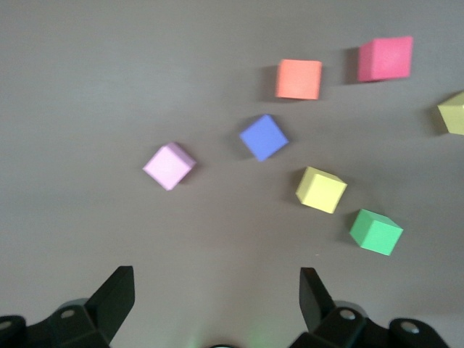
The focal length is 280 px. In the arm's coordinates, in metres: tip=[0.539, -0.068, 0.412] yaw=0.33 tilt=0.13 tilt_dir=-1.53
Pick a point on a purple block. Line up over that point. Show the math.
Purple block: pixel (170, 164)
Spot straight below the gripper: (236, 163)
Gap right in the image ≈ -0.121 m
Gap up in the image ≈ 0.010 m
Image right, in the arm's axes = (cos(yaw), sin(yaw)) = (cos(0.33), sin(0.33)) = (0.946, 0.324)
Image up, in the arm's axes = (-sin(yaw), cos(yaw)) = (-0.324, 0.946)
Move = gap right · image right + gap up · image up = -0.121 · (0.946, 0.324) + 0.010 · (-0.324, 0.946) = (-0.118, -0.030) m
New position = tip + move = (0.539, -0.068) + (-0.118, -0.030) = (0.421, -0.098) m
Distance to move = √((-0.118)² + (-0.030)²) = 0.122 m
Already lined up (within 0.02 m)? 0.122 ≥ 0.02, so no
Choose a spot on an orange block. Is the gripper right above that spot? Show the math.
Orange block: pixel (299, 76)
Spot straight below the gripper: (236, 163)
Gap right in the image ≈ 0.108 m
Gap up in the image ≈ 0.158 m
Image right, in the arm's axes = (cos(yaw), sin(yaw)) = (cos(0.33), sin(0.33)) = (0.946, 0.324)
Image up, in the arm's axes = (-sin(yaw), cos(yaw)) = (-0.324, 0.946)
Move = gap right · image right + gap up · image up = 0.108 · (0.946, 0.324) + 0.158 · (-0.324, 0.946) = (0.051, 0.184) m
New position = tip + move = (0.539, -0.068) + (0.051, 0.184) = (0.590, 0.116) m
Distance to move = √(0.051² + 0.184²) = 0.191 m
Lined up (within 0.02 m)? 0.191 ≥ 0.02, so no
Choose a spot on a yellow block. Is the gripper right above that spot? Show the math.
Yellow block: pixel (320, 191)
Spot straight below the gripper: (236, 163)
Gap right in the image ≈ 0.154 m
Gap up in the image ≈ -0.044 m
Image right, in the arm's axes = (cos(yaw), sin(yaw)) = (cos(0.33), sin(0.33)) = (0.946, 0.324)
Image up, in the arm's axes = (-sin(yaw), cos(yaw)) = (-0.324, 0.946)
Move = gap right · image right + gap up · image up = 0.154 · (0.946, 0.324) + (-0.044) · (-0.324, 0.946) = (0.160, 0.008) m
New position = tip + move = (0.539, -0.068) + (0.160, 0.008) = (0.699, -0.060) m
Distance to move = √(0.160² + 0.008²) = 0.160 m
Lined up (within 0.02 m)? 0.160 ≥ 0.02, so no
